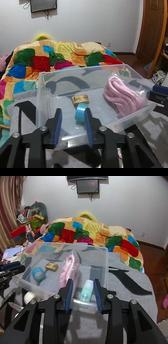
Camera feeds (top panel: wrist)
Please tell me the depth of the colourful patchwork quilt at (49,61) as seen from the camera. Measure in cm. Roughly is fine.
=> 61 cm.
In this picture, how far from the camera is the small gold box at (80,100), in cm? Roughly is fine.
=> 22 cm.
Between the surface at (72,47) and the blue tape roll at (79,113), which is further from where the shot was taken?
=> The surface at (72,47).
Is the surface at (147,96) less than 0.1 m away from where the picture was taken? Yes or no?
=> No.
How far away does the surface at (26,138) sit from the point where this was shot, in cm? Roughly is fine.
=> 6 cm.
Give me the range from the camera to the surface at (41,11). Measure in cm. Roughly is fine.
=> 100 cm.
